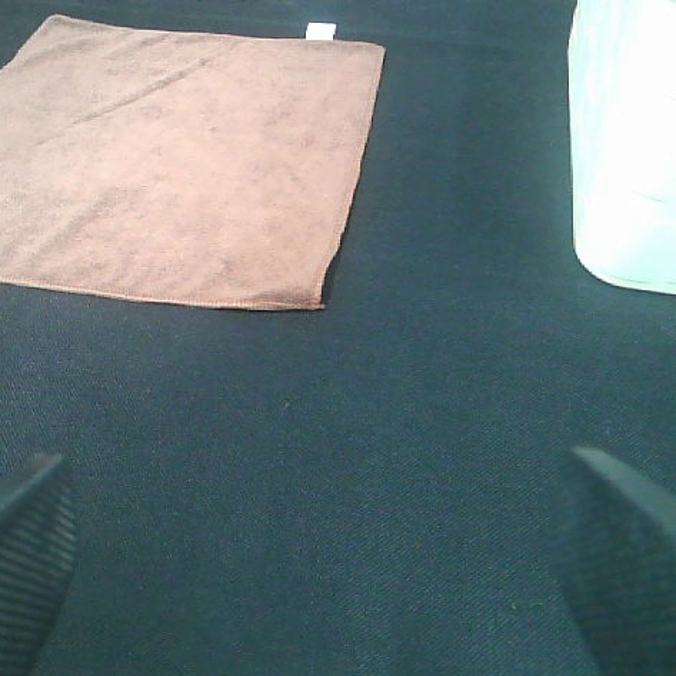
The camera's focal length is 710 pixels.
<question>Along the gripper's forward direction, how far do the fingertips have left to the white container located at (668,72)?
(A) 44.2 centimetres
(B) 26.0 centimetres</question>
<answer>B</answer>
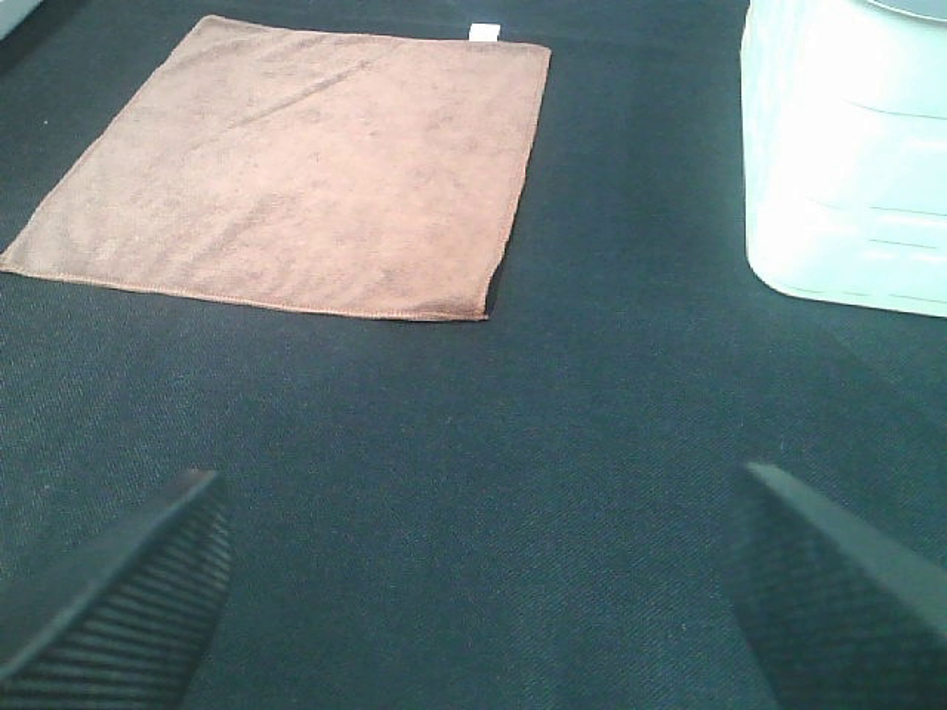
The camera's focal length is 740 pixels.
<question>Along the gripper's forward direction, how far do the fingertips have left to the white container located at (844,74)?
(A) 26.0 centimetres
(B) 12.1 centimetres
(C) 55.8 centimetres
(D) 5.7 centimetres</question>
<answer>A</answer>
